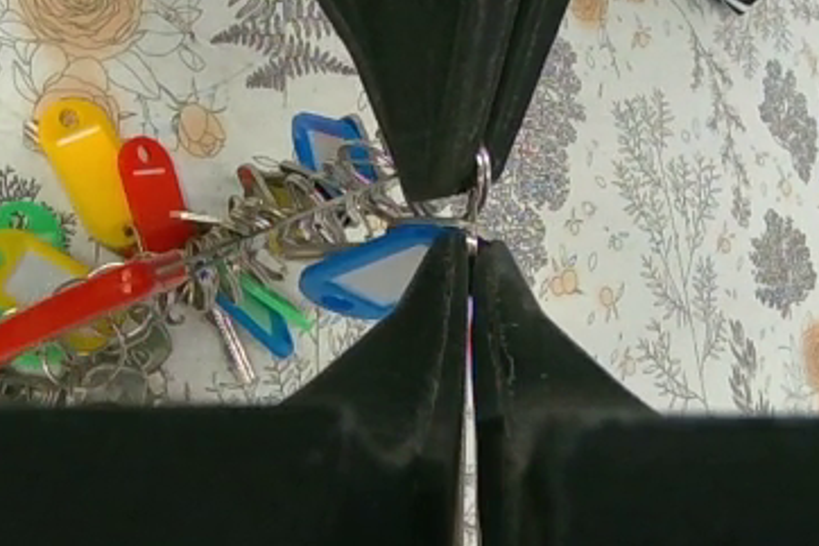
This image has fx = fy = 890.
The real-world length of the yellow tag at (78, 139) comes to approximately 2.0 inches.
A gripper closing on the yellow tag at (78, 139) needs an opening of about 0.6 inches.
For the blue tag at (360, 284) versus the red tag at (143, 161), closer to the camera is the blue tag.
